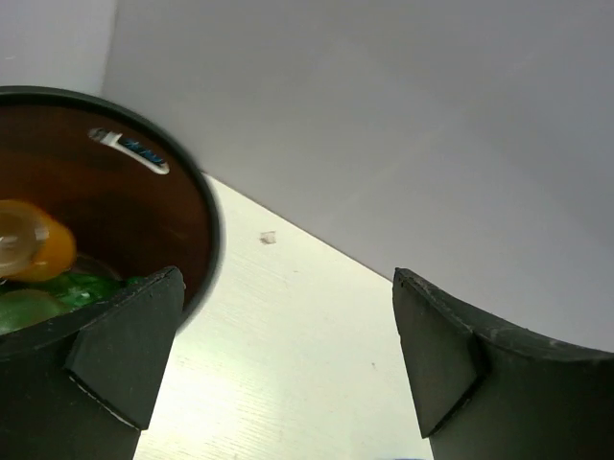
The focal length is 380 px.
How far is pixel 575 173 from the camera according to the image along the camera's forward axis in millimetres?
445

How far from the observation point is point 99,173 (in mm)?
314

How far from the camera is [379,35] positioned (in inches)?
14.84

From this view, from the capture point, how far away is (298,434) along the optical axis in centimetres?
49.1

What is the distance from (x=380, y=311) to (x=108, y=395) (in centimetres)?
60.6

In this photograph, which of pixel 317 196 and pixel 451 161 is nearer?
pixel 451 161

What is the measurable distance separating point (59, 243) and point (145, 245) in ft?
0.236

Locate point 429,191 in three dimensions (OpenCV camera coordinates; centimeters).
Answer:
(17.8, -5.9, 51.8)

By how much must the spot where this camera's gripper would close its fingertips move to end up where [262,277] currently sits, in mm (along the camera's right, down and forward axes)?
(-51, 49, 417)

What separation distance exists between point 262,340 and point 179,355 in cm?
11.5

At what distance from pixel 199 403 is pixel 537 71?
1.685ft

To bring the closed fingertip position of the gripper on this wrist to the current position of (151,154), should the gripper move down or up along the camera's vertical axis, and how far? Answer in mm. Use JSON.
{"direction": "up", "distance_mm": 79}

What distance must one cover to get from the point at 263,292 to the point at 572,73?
44.5 cm

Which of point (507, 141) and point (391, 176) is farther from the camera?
point (391, 176)

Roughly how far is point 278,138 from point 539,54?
302 millimetres

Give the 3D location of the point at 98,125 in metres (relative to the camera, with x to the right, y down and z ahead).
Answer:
(-0.151, -0.082, 0.281)

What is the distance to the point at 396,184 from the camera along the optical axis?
1.713ft

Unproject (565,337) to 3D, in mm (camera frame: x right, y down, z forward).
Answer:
(516, 203, 723)

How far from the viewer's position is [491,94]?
396 millimetres

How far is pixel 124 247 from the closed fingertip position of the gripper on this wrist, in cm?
28.7

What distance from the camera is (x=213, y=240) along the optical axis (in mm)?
270

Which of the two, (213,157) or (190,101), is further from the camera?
(213,157)

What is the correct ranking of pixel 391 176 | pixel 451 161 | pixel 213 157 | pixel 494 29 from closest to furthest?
pixel 494 29
pixel 451 161
pixel 391 176
pixel 213 157

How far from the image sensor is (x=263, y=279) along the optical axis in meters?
0.565

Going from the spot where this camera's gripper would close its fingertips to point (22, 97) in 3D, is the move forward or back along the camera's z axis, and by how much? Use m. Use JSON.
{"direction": "forward", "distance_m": 0.093}

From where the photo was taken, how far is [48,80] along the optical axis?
36.7cm

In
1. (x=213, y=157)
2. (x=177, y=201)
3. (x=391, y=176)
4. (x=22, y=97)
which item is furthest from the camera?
(x=213, y=157)
